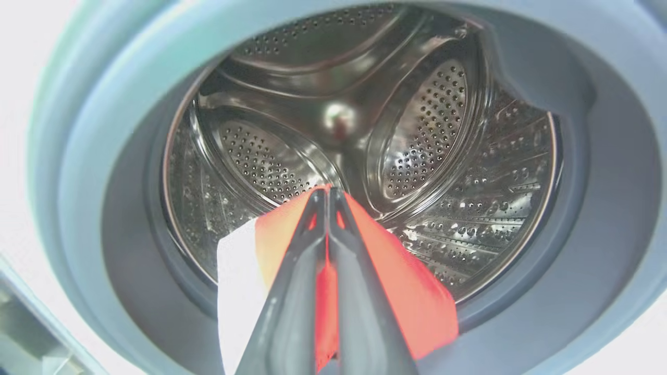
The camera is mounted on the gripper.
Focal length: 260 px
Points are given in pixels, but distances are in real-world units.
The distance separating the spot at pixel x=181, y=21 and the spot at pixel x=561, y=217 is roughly 0.267 m.
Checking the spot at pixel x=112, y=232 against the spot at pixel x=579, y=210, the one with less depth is the spot at pixel x=112, y=232.
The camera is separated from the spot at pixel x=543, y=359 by 0.183 m.
